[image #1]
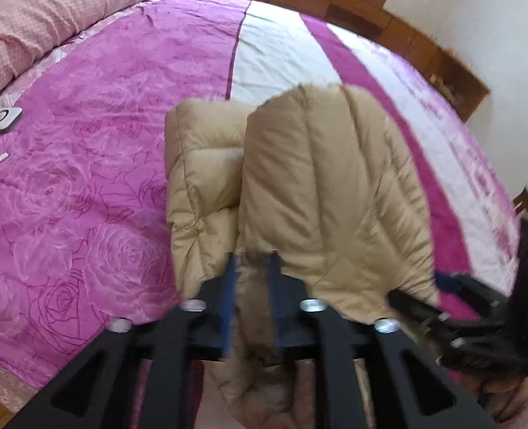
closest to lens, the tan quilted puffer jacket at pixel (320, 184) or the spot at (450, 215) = tan quilted puffer jacket at pixel (320, 184)
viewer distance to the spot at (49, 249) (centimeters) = 16.4
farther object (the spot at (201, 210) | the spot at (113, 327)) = spot at (201, 210)
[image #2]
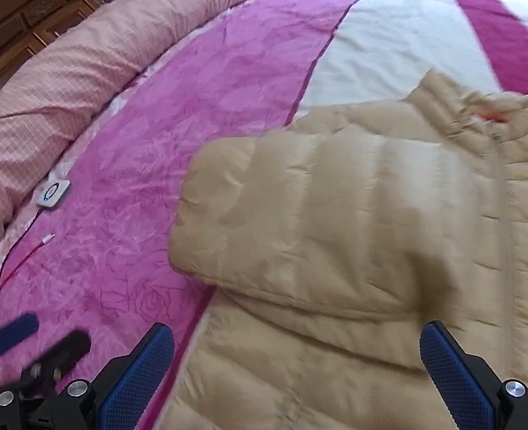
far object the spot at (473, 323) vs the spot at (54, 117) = spot at (54, 117)
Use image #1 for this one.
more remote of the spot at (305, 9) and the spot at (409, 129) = spot at (305, 9)
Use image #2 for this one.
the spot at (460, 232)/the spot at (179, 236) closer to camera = spot at (460, 232)
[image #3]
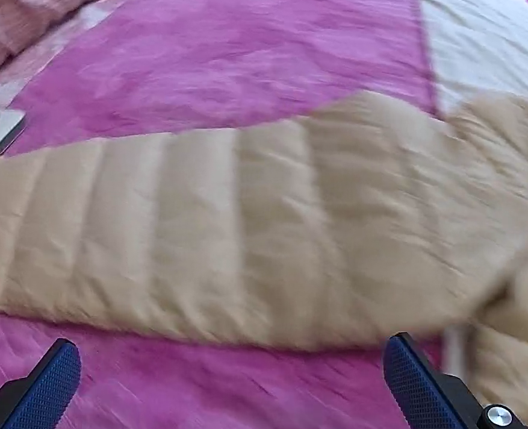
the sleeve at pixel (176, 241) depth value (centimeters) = 19.3
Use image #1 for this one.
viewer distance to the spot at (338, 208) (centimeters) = 14.0
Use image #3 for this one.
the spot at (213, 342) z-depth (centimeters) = 16.6
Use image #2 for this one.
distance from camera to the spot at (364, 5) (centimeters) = 59.8
